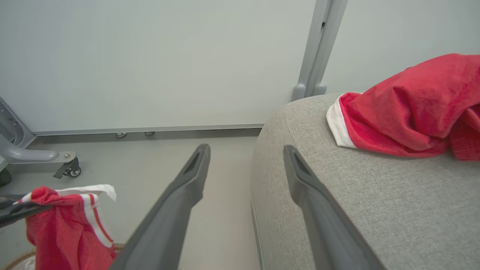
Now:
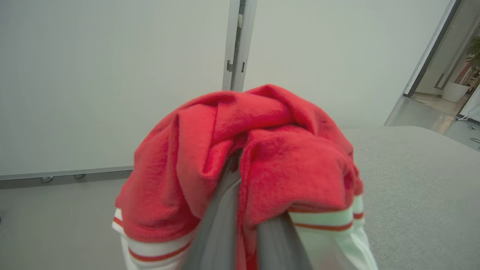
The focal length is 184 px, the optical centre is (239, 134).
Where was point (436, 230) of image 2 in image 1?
out of view
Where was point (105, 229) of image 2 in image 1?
hidden
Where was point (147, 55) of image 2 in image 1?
out of view
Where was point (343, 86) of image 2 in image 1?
out of view
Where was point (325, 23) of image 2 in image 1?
out of view
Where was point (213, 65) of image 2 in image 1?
out of view
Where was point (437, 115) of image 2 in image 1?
out of view
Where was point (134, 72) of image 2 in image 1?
[200, 12]
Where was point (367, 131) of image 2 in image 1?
out of view
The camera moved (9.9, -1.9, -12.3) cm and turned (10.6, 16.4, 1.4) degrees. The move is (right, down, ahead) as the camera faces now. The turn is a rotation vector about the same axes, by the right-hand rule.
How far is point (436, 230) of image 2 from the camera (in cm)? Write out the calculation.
In image 1: out of view, so can't triangulate
Depth: about 28.3 cm
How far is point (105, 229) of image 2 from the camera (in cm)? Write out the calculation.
In image 1: hidden, so can't triangulate
Depth: about 56.0 cm
